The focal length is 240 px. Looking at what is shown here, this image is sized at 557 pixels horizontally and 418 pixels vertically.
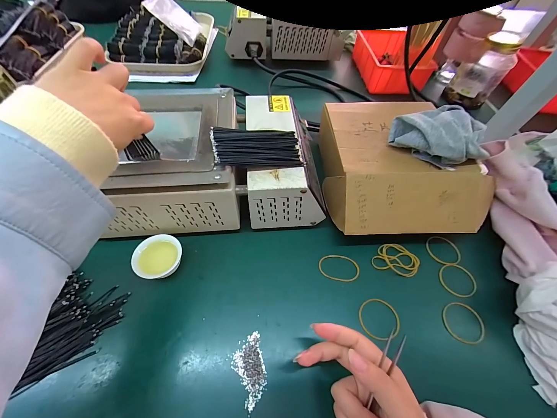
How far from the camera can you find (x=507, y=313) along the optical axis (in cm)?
28.2

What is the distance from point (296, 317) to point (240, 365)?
76 millimetres

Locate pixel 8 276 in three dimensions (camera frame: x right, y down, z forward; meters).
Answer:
(-0.143, 0.036, 0.125)

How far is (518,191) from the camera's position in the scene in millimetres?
311

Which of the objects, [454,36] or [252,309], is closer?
[252,309]

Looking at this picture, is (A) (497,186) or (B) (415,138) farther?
(A) (497,186)

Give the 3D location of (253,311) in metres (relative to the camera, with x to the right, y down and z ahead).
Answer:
(-0.030, 0.119, 0.275)

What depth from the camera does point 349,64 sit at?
0.629 metres

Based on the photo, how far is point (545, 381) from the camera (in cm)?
24.4

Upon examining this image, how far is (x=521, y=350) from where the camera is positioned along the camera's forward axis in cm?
26.4

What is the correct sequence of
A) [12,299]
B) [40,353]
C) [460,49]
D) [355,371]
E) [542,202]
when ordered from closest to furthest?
[12,299]
[355,371]
[40,353]
[542,202]
[460,49]

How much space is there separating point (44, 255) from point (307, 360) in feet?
0.664

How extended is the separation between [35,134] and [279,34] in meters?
0.561

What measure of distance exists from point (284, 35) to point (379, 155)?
16.63 inches

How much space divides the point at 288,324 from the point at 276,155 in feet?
0.637

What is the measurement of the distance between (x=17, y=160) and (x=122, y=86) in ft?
0.384

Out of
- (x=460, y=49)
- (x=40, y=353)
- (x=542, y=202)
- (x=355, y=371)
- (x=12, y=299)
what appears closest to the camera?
(x=12, y=299)

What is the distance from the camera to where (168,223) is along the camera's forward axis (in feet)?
0.962

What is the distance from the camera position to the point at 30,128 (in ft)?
0.457

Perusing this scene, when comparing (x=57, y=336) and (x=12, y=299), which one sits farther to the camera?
(x=57, y=336)

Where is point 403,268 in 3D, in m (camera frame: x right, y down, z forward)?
(0.164, 0.079, 0.311)

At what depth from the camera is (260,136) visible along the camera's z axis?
0.271m

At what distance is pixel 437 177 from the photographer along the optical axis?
294mm
